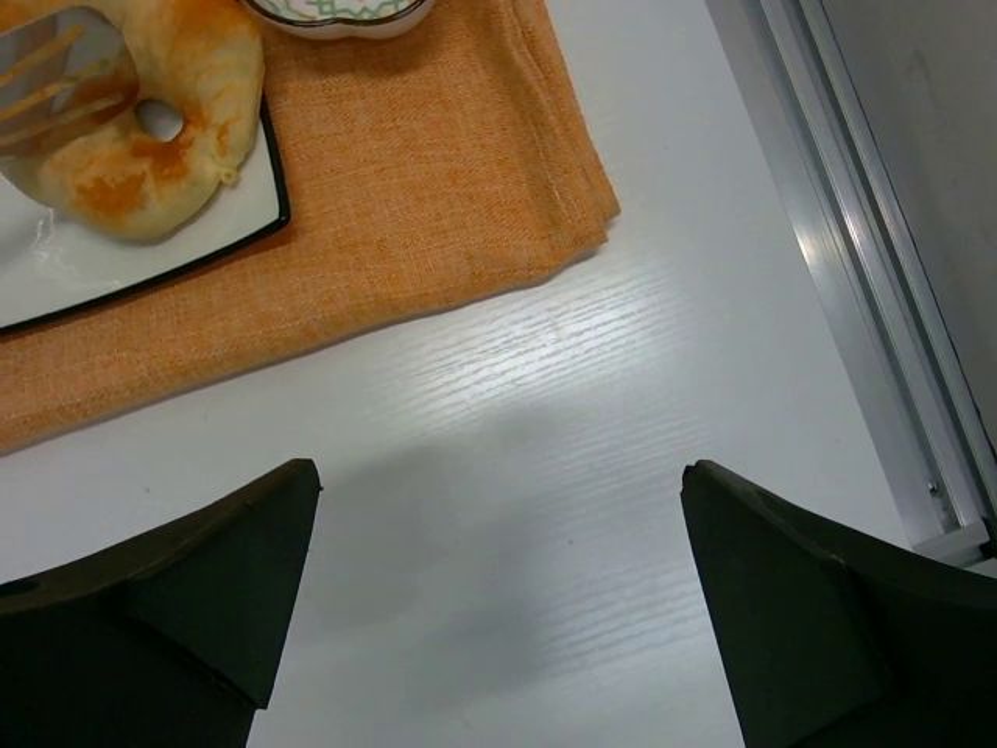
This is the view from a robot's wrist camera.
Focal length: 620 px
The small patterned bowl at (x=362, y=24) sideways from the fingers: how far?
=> 5.3cm to the left
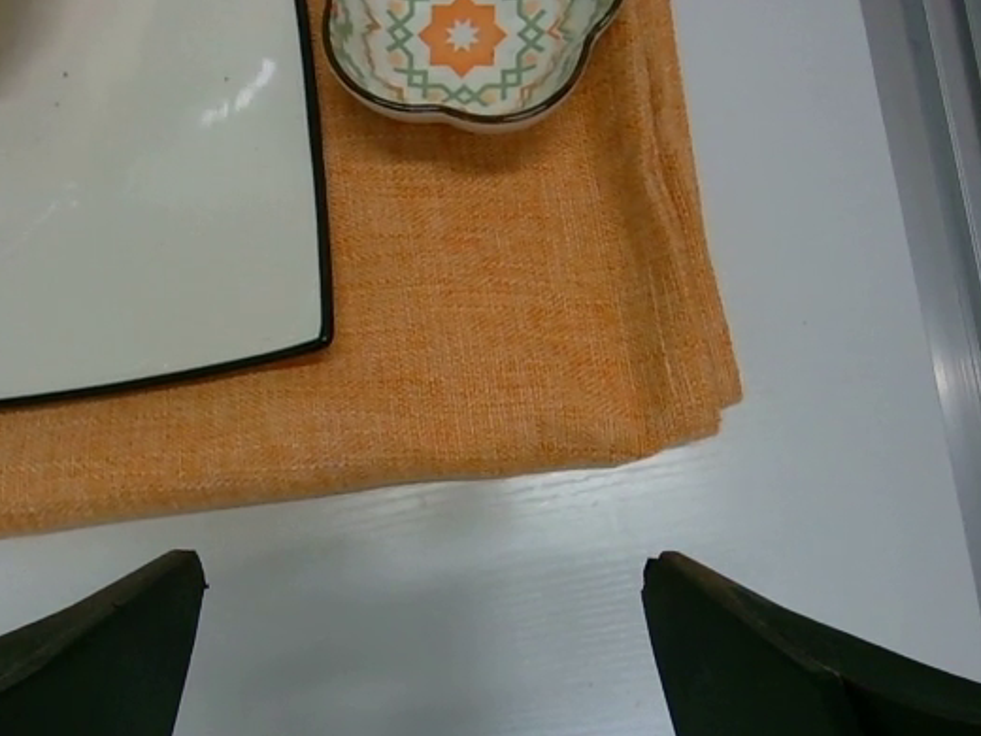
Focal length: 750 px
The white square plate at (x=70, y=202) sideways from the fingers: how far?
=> 12.3cm to the left
